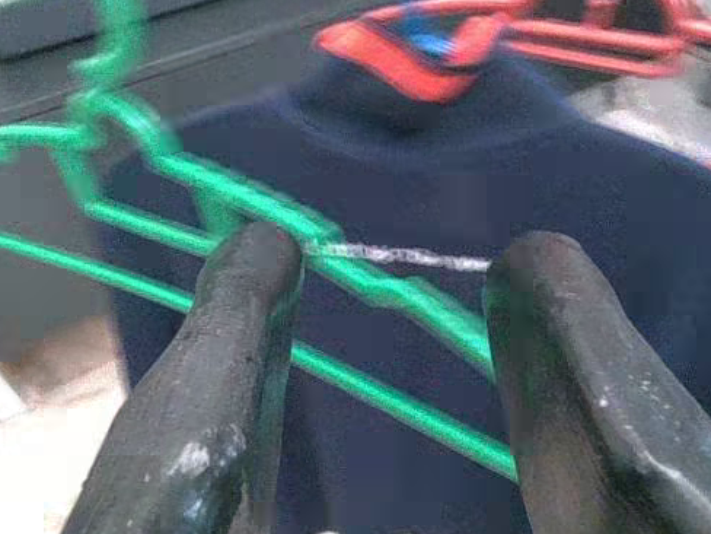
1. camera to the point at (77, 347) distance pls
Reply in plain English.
The point at (77, 347) sits about 38.2 in away.
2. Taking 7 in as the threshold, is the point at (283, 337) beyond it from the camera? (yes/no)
No.
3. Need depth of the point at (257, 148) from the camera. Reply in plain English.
It's 8.9 in away.
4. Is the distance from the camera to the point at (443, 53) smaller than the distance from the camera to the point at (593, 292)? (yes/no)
No.
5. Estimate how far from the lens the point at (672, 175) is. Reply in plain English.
Depth: 8.0 in.
